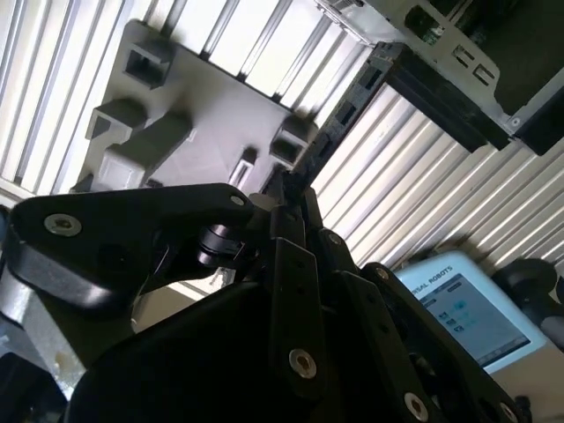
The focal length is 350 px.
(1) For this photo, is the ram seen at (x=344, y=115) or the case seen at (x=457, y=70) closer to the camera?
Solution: the ram
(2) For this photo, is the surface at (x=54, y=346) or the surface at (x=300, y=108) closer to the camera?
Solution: the surface at (x=54, y=346)
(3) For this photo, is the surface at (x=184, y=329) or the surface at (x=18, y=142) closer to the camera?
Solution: the surface at (x=184, y=329)
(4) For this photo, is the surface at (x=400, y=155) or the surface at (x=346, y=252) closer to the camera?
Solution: the surface at (x=346, y=252)
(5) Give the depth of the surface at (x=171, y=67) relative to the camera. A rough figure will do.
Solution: 33 cm
